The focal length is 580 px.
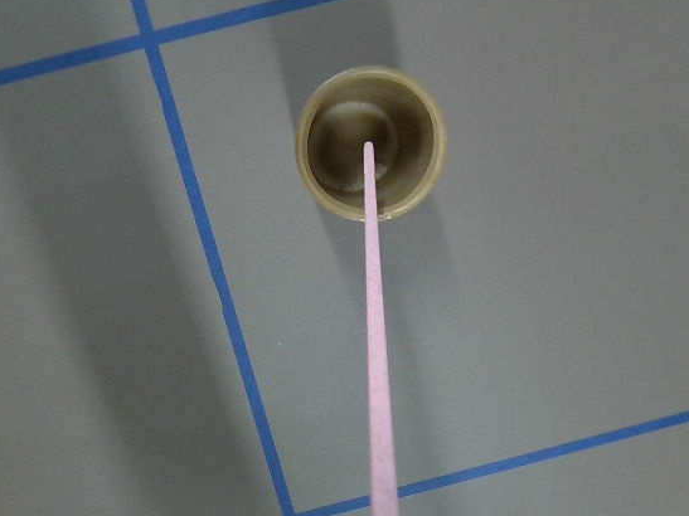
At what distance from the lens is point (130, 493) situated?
482mm

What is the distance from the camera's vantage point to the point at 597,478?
509mm

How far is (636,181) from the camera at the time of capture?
1.508ft

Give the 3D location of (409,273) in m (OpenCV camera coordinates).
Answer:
(0.052, 0.012, 0.461)

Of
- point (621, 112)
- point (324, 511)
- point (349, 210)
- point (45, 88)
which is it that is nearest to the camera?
point (349, 210)

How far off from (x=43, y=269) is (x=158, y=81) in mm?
168

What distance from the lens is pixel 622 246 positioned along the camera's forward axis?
469 millimetres

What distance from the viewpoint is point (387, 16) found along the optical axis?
423 mm

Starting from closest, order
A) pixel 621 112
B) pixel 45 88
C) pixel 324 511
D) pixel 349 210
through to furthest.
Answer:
1. pixel 349 210
2. pixel 45 88
3. pixel 621 112
4. pixel 324 511

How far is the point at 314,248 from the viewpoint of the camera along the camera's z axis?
17.81 inches

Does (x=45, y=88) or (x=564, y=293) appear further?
(x=564, y=293)

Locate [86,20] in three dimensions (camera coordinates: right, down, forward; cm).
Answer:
(-18.3, -16.8, 40.7)

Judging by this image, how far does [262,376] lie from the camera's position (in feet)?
1.541

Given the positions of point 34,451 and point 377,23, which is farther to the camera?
point 34,451

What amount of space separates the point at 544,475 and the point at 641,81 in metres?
0.332

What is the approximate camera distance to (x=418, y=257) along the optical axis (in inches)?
18.08

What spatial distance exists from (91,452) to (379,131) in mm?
344

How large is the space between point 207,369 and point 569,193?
0.319 meters

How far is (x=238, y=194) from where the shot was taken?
0.440 m

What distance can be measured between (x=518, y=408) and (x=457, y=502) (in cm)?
9.8

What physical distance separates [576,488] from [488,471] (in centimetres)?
8.2

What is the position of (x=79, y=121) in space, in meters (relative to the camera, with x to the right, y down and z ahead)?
(-0.193, -0.100, 0.421)

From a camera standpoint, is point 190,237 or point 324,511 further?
point 324,511
